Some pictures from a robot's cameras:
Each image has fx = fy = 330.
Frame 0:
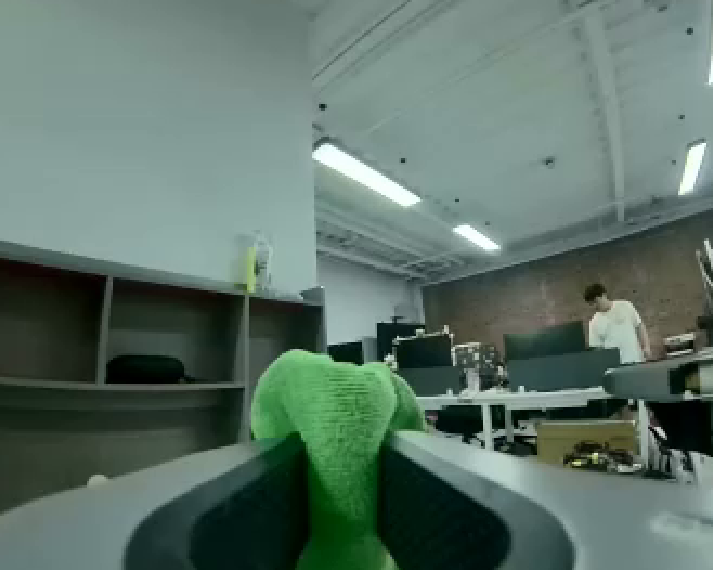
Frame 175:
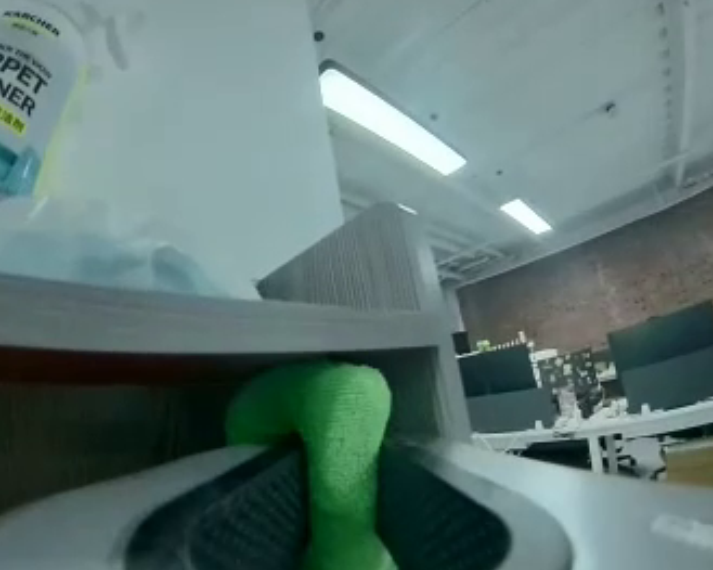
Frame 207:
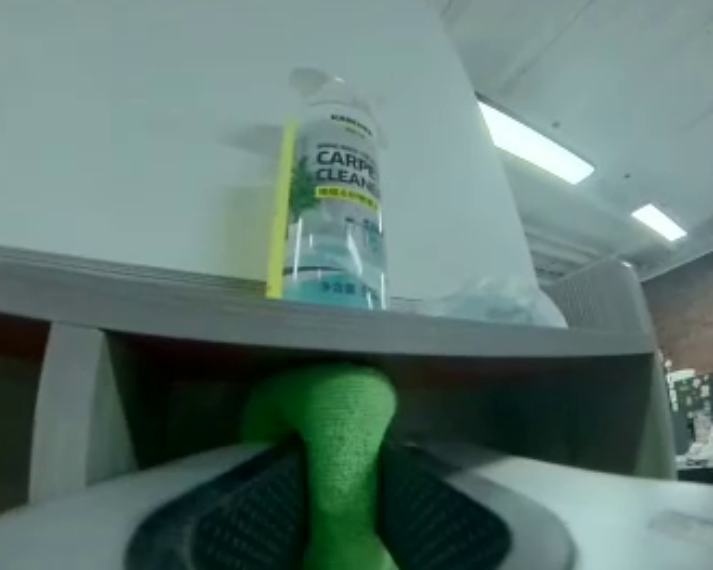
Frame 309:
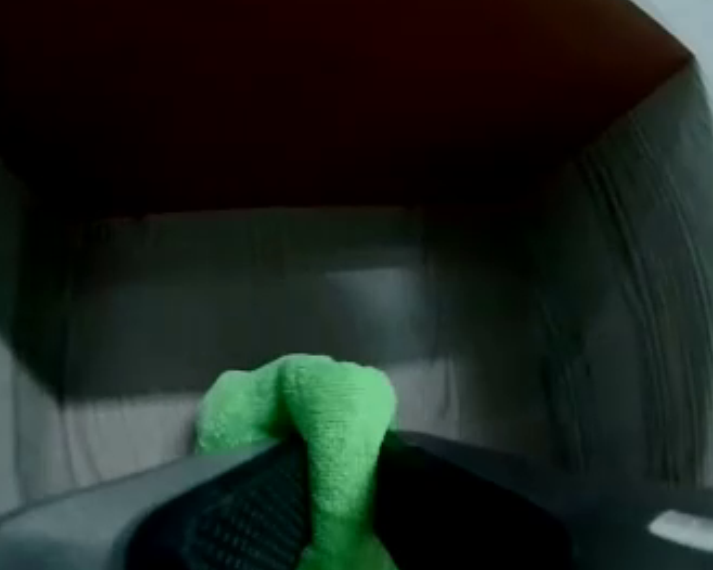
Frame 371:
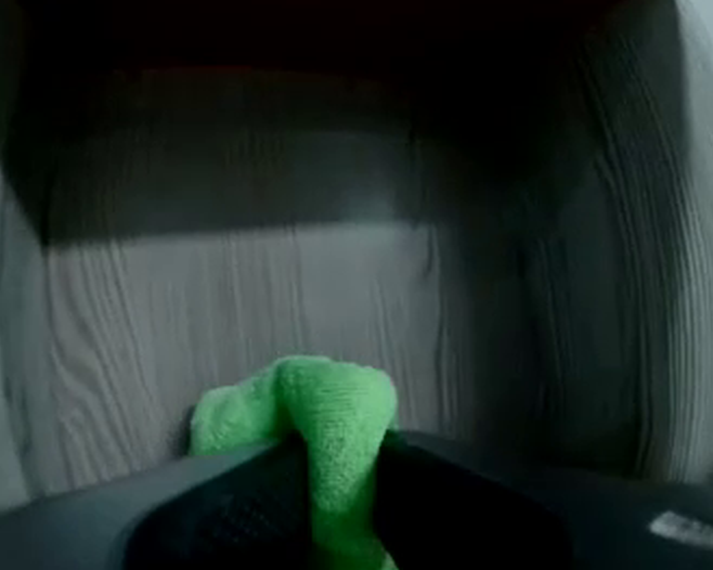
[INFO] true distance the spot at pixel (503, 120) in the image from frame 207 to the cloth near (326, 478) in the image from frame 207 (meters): 1.7
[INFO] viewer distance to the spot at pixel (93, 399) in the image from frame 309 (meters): 0.1
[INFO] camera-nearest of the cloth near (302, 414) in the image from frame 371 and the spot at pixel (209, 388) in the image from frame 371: cloth near (302, 414) in the image from frame 371
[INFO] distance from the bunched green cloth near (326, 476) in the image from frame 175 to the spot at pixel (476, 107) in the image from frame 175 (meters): 2.5
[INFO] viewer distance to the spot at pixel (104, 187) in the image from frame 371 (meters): 0.1
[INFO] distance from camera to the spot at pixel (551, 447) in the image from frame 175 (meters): 1.9
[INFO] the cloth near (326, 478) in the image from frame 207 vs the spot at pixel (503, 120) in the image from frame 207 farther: spot at pixel (503, 120) in the image from frame 207
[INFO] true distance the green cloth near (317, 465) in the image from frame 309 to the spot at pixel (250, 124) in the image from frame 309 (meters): 0.1
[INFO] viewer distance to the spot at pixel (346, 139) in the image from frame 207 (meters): 0.2
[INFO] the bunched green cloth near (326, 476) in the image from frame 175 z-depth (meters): 0.1
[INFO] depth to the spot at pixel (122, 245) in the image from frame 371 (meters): 0.1
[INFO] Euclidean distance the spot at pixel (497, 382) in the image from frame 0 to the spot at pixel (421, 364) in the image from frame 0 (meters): 0.7
